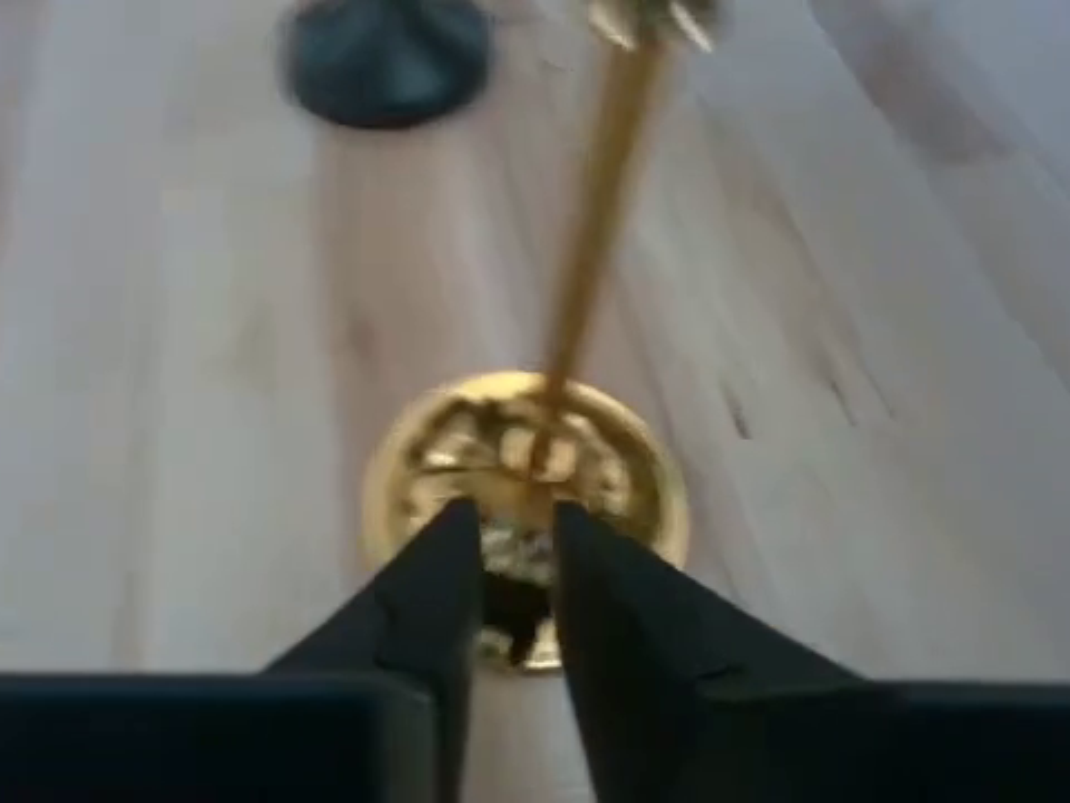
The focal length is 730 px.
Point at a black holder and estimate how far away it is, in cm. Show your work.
Pixel: (388, 56)
Opposite edges: (286, 64), (489, 64)
Apparent span = 489 - 286 = 203 px
Real span: about 6.2 cm
Depth = focal length * real span / apparent span = 730 * 6.2 / 203 = 22.3 cm
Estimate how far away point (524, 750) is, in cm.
13.6
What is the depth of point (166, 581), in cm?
15.2
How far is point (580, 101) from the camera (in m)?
0.22
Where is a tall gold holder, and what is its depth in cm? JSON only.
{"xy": [513, 438], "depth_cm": 16.0}
